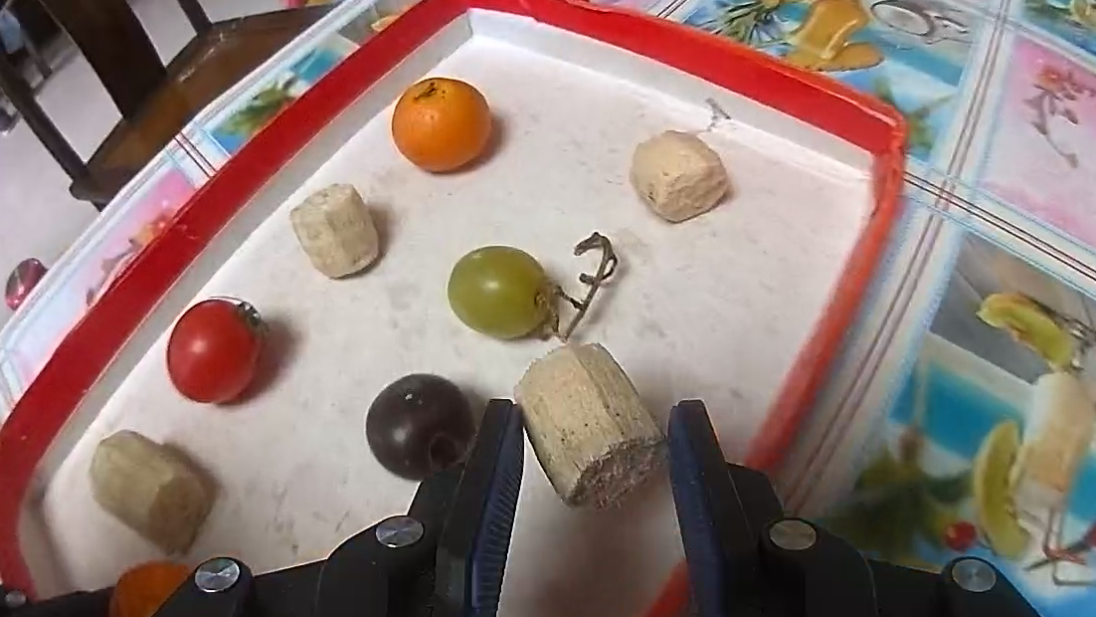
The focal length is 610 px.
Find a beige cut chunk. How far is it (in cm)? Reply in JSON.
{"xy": [587, 436], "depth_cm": 10.9}
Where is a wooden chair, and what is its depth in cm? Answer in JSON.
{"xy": [94, 21], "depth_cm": 64.5}
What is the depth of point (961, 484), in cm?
13.1
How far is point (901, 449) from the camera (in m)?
0.140
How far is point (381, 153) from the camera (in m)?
0.224
